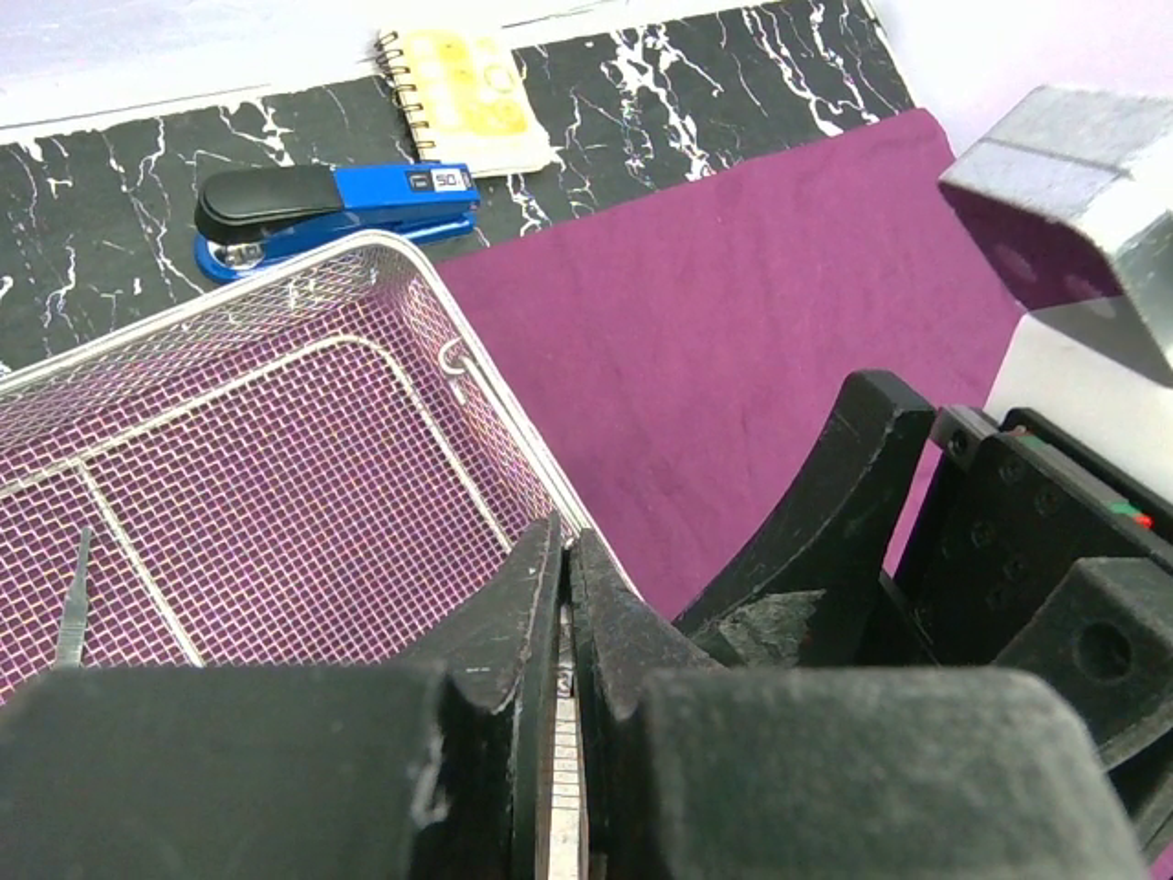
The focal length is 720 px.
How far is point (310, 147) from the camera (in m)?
0.408
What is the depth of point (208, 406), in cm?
35.5
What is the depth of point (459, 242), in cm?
42.8
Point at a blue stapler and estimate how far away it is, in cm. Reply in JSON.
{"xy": [259, 215], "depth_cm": 33.5}
